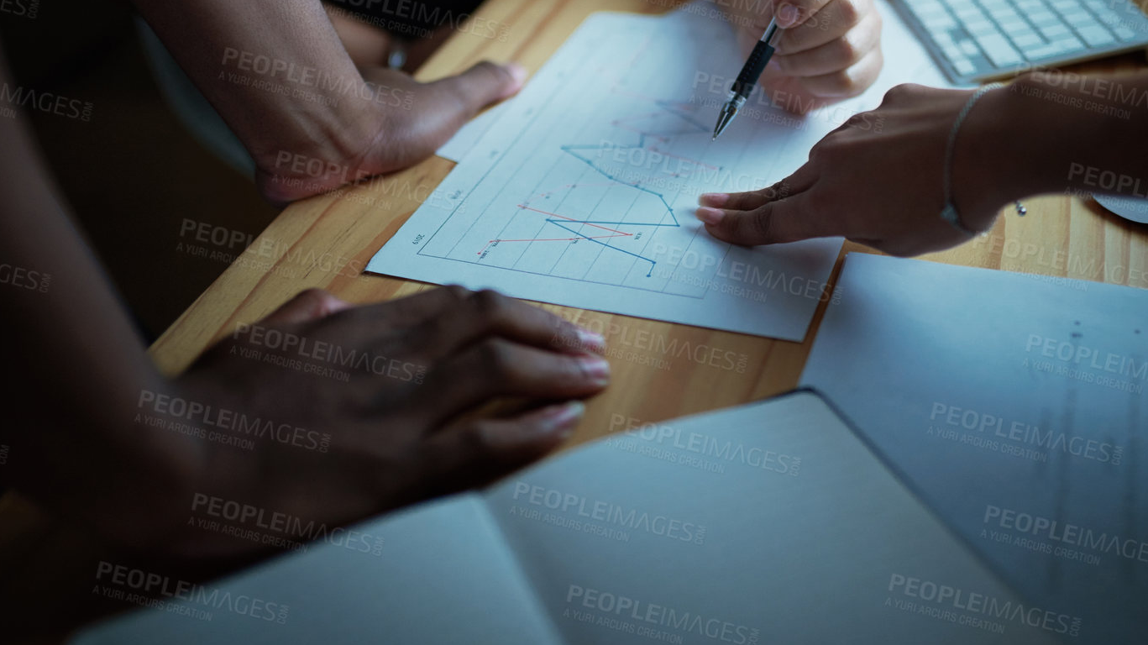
distance camera to the white paper with graph	42.4 centimetres
